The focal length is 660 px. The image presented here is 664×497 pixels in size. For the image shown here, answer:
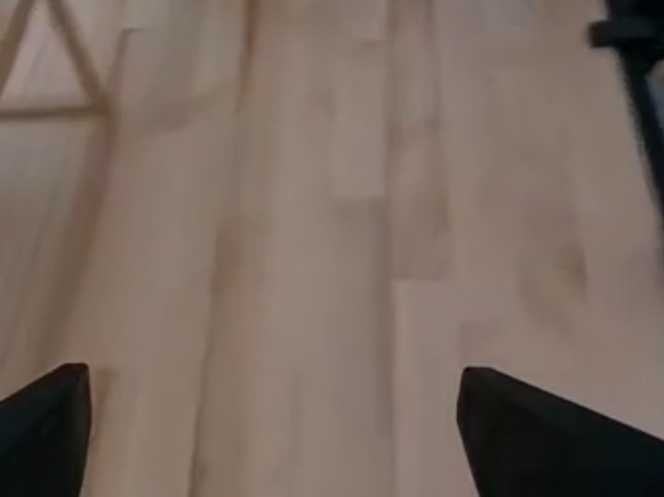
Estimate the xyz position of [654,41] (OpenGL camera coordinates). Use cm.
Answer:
(27.9, 18.1, -64.1)

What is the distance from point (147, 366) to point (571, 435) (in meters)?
0.434

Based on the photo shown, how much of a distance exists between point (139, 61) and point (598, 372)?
504 mm

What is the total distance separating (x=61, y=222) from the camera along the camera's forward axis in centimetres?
55.4

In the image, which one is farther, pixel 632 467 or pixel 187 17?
pixel 187 17

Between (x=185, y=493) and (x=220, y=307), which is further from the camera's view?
(x=220, y=307)

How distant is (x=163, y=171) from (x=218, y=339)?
0.589 feet

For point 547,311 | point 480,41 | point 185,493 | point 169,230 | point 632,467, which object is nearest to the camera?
point 632,467

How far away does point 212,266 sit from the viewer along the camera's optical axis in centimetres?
52.5

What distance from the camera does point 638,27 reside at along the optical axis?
2.114ft

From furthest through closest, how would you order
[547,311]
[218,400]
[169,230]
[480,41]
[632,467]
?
[480,41] > [169,230] > [547,311] > [218,400] > [632,467]

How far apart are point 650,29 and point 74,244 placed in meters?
0.541

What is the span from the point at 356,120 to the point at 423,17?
149 mm

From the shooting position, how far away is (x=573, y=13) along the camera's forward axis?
672mm

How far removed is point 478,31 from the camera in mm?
665

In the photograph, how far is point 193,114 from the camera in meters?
0.620

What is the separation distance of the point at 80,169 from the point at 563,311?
0.423m

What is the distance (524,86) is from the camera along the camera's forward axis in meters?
0.624

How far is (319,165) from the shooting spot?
0.580 metres

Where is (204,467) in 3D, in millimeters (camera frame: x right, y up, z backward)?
(-88, -151, -436)

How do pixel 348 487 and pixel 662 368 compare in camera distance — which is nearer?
pixel 348 487

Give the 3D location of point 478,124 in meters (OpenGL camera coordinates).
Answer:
(0.122, 0.106, -0.600)

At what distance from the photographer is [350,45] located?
663 mm
